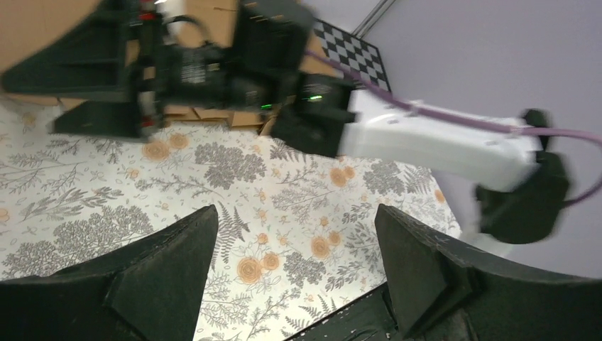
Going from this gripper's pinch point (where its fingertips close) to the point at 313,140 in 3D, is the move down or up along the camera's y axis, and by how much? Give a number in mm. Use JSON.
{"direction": "up", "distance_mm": 52}

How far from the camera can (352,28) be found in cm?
102.4

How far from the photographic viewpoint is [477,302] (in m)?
0.064

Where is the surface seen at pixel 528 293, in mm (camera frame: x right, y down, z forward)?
(37, 20, 50)

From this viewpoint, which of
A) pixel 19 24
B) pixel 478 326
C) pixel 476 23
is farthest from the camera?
pixel 476 23

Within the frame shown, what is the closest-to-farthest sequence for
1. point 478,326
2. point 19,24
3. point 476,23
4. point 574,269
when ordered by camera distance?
point 478,326, point 19,24, point 574,269, point 476,23

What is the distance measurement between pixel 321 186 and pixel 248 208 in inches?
6.88

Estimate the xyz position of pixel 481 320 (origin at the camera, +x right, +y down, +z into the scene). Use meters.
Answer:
(0.037, 0.030, 0.063)

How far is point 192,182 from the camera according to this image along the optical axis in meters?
0.485

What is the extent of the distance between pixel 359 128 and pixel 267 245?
0.958 feet

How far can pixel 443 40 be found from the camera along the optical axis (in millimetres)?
841

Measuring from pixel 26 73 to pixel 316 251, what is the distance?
1.508 ft

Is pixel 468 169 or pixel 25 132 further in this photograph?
pixel 25 132

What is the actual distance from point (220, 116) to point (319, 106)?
280 mm

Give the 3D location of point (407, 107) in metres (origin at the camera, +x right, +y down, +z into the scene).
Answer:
(0.104, -0.066, 0.304)

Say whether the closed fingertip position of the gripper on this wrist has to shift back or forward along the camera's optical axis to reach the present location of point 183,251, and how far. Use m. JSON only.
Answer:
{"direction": "back", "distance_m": 0.046}

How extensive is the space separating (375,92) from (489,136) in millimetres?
118

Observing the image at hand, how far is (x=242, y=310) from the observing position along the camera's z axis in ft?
1.449

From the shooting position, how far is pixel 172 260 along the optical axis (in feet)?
0.309

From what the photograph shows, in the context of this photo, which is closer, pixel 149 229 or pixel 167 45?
pixel 167 45

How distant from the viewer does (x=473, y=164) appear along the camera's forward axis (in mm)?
303

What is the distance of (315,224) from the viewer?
1.903 feet

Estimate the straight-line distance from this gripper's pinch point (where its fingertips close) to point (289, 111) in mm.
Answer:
167

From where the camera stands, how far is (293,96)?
30.9 centimetres

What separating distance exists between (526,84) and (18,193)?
3.150 feet

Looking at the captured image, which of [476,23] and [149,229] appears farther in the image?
[476,23]

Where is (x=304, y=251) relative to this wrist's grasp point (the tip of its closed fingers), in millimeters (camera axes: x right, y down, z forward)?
(6, 120, 393)
